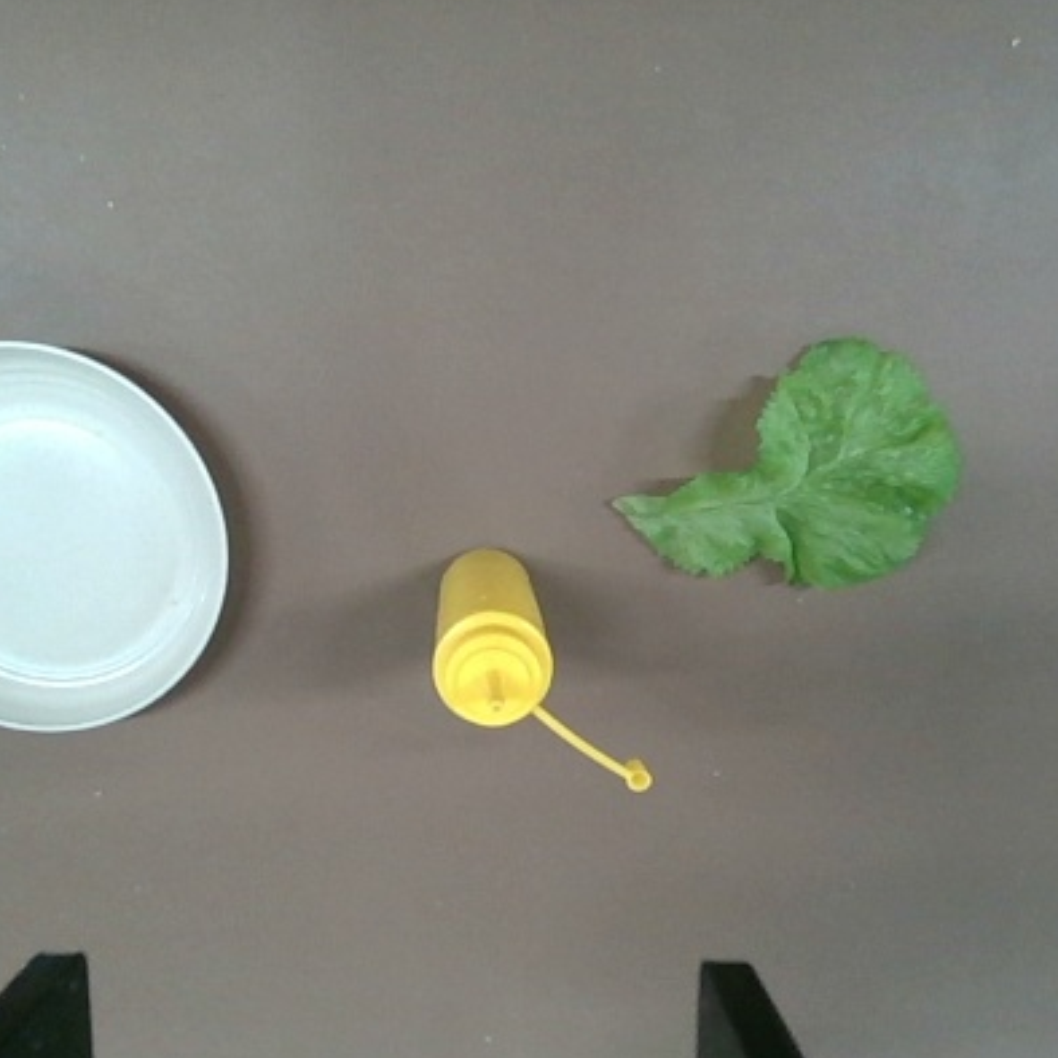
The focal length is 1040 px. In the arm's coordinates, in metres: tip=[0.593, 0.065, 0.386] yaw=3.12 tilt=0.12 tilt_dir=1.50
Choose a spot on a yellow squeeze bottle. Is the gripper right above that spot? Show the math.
Yellow squeeze bottle: pixel (492, 635)
Where the gripper would land: (446, 547)
Offset right in the image ~ 0.020 m
Offset up in the image ~ -0.009 m
Image right, in the arm's axes = (cos(yaw), sin(yaw)) = (cos(3.12), sin(3.12)) = (-1.000, 0.022)
Image up, in the arm's axes = (-sin(yaw), cos(yaw)) = (-0.022, -1.000)
Move = offset right * image right + offset up * image up = 0.020 * (-1.000, 0.022) + (-0.009) * (-0.022, -1.000) = (-0.020, 0.009) m
New position = tip + move = (0.593, 0.065) + (-0.020, 0.009) = (0.573, 0.074) m
Distance to move = sqrt((-0.020)**2 + 0.009**2) = 0.022 m
Lined up (within 0.02 m)? 0.022 >= 0.02, so no
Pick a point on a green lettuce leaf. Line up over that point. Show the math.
Green lettuce leaf: pixel (817, 471)
Where the gripper would land: (446, 547)
Offset right in the image ~ 0.186 m
Offset up in the image ~ 0.040 m
Image right, in the arm's axes = (cos(yaw), sin(yaw)) = (cos(3.12), sin(3.12)) = (-1.000, 0.022)
Image up, in the arm's axes = (-sin(yaw), cos(yaw)) = (-0.022, -1.000)
Move = offset right * image right + offset up * image up = 0.186 * (-1.000, 0.022) + 0.040 * (-0.022, -1.000) = (-0.187, -0.036) m
New position = tip + move = (0.593, 0.065) + (-0.187, -0.036) = (0.406, 0.029) m
Distance to move = sqrt((-0.187)**2 + (-0.036)**2) = 0.190 m
Already lined up (within 0.02 m)? 0.190 >= 0.02, so no
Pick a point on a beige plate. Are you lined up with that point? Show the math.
Beige plate: pixel (30, 535)
Where the gripper would land: (446, 547)
Offset right in the image ~ -0.214 m
Offset up in the image ~ 0.010 m
Image right, in the arm's axes = (cos(yaw), sin(yaw)) = (cos(3.12), sin(3.12)) = (-1.000, 0.022)
Image up, in the arm's axes = (-sin(yaw), cos(yaw)) = (-0.022, -1.000)
Move = offset right * image right + offset up * image up = -0.214 * (-1.000, 0.022) + 0.010 * (-0.022, -1.000) = (0.214, -0.015) m
New position = tip + move = (0.593, 0.065) + (0.214, -0.015) = (0.807, 0.050) m
Distance to move = sqrt(0.214**2 + (-0.015)**2) = 0.215 m
Lined up (within 0.02 m)? 0.215 >= 0.02, so no
